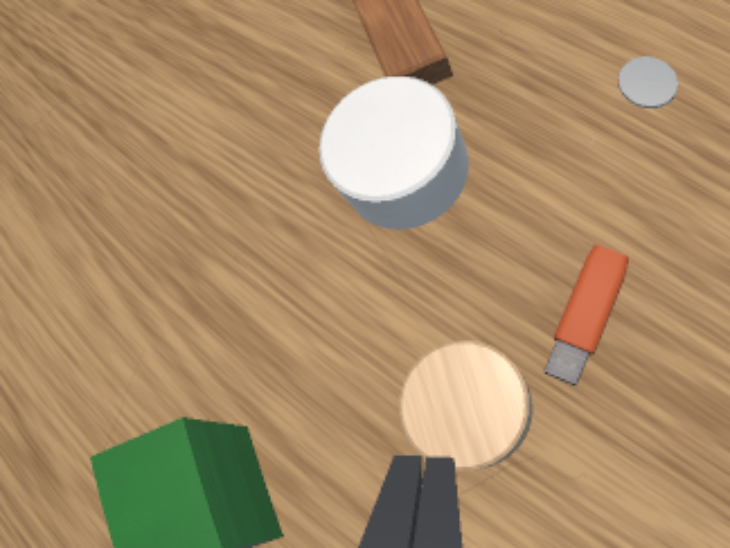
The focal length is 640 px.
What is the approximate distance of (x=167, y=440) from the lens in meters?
0.20

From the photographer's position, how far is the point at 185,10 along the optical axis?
323mm

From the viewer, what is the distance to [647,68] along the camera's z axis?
22.9 cm

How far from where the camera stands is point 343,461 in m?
0.23

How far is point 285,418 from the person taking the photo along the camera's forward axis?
0.24 metres

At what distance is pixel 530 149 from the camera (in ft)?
0.78

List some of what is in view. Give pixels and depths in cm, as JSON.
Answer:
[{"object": "plug", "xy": [586, 314], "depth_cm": 20.3}, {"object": "cylinder", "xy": [465, 404], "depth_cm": 19.7}, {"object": "block", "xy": [183, 497], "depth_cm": 19.4}, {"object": "coin", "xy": [647, 82], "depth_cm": 22.7}]

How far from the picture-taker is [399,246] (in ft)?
0.80

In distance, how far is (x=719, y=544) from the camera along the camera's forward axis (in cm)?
17.6

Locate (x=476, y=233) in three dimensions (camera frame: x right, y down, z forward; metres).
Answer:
(0.041, -0.015, 0.234)
